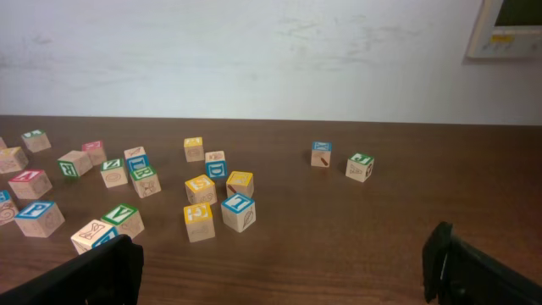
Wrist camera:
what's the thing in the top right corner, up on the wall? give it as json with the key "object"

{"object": "white device with a dark screen"}

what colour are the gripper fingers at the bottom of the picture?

the gripper fingers are black.

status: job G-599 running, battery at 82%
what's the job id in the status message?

the job id is G-599.

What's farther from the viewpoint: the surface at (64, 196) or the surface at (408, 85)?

surface at (408, 85)

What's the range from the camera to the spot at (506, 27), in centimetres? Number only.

48.1

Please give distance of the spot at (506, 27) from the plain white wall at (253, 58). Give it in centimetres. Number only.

45.9

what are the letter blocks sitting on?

the letter blocks are sitting on a brown table.

